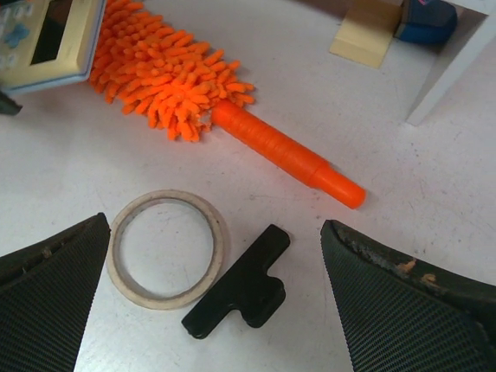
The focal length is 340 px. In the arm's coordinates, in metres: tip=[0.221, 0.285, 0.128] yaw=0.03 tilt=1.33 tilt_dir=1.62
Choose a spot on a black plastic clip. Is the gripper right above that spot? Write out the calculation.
Black plastic clip: at (247, 290)
Spot straight below the gripper: (227, 276)
Error right in the picture ≈ 0.015 m
Error up in the picture ≈ -0.010 m
Picture right, in the arm's axes = (cos(yaw), sin(yaw)) = (cos(0.03), sin(0.03)) = (1.000, 0.030)
Picture up, in the arm's axes = (-sin(yaw), cos(yaw)) = (-0.030, 1.000)
Move = error right × picture right + error up × picture up = 0.015 × (1.000, 0.030) + (-0.010) × (-0.030, 1.000) = (0.015, -0.010) m
New position = tip + move = (0.221, 0.285) + (0.015, -0.010) = (0.236, 0.275) m
Distance to move = √(0.015² + (-0.010)²) = 0.018 m
Lined up (within 0.02 m)? 0.018 < 0.02, so yes
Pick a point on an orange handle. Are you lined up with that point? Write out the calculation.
Orange handle: at (304, 164)
Spot straight below the gripper: (227, 276)
Error right in the picture ≈ 0.059 m
Error up in the picture ≈ 0.077 m
Picture right, in the arm's axes = (cos(yaw), sin(yaw)) = (cos(0.03), sin(0.03)) = (1.000, 0.030)
Picture up, in the arm's axes = (-sin(yaw), cos(yaw)) = (-0.030, 1.000)
Move = error right × picture right + error up × picture up = 0.059 × (1.000, 0.030) + 0.077 × (-0.030, 1.000) = (0.057, 0.079) m
New position = tip + move = (0.221, 0.285) + (0.057, 0.079) = (0.278, 0.364) m
Distance to move = √(0.057² + 0.079²) = 0.097 m
Lined up (within 0.02 m)? 0.097 ≥ 0.02, so no
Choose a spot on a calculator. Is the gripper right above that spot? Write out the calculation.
Calculator: at (27, 45)
Spot straight below the gripper: (227, 276)
Error right in the picture ≈ -0.130 m
Error up in the picture ≈ 0.134 m
Picture right, in the arm's axes = (cos(yaw), sin(yaw)) = (cos(0.03), sin(0.03)) = (1.000, 0.030)
Picture up, in the arm's axes = (-sin(yaw), cos(yaw)) = (-0.030, 1.000)
Move = error right × picture right + error up × picture up = -0.130 × (1.000, 0.030) + 0.134 × (-0.030, 1.000) = (-0.134, 0.130) m
New position = tip + move = (0.221, 0.285) + (-0.134, 0.130) = (0.087, 0.415) m
Distance to move = √((-0.134)² + 0.130²) = 0.187 m
Lined up (within 0.02 m)? 0.187 ≥ 0.02, so no
